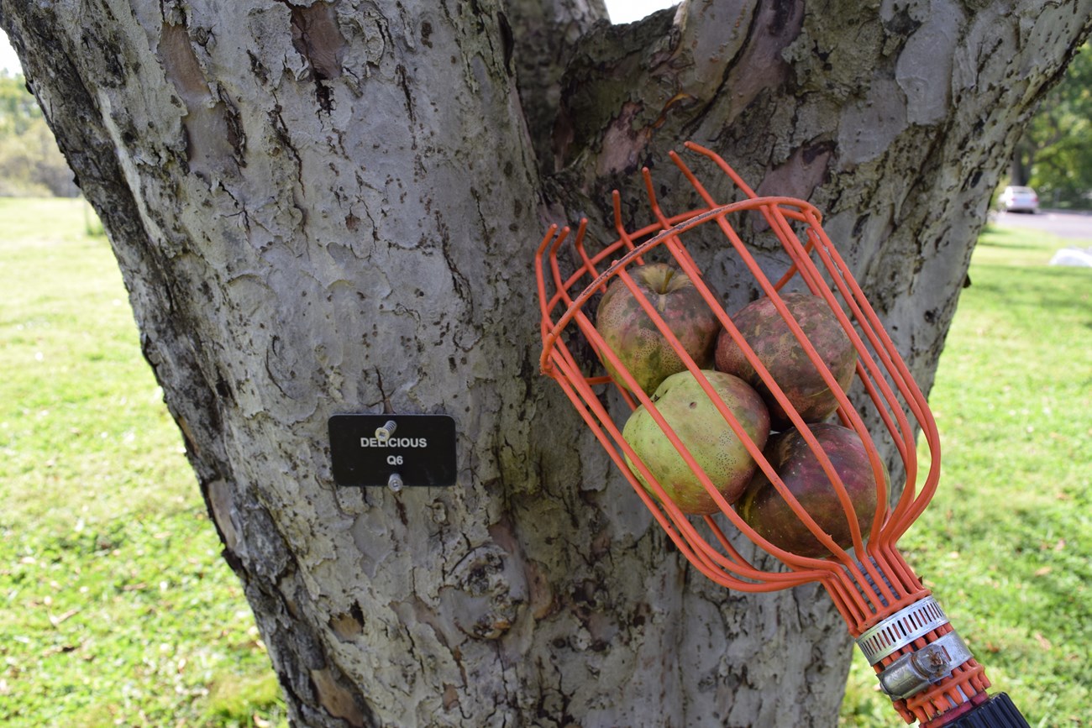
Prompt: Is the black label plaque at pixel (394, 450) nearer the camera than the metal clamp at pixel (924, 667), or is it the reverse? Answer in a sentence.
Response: The metal clamp is closer to the camera.

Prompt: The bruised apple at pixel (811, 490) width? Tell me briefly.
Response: roughly 2.5 inches

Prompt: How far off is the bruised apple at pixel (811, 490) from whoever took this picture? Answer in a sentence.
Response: I'd estimate 16.4 inches.

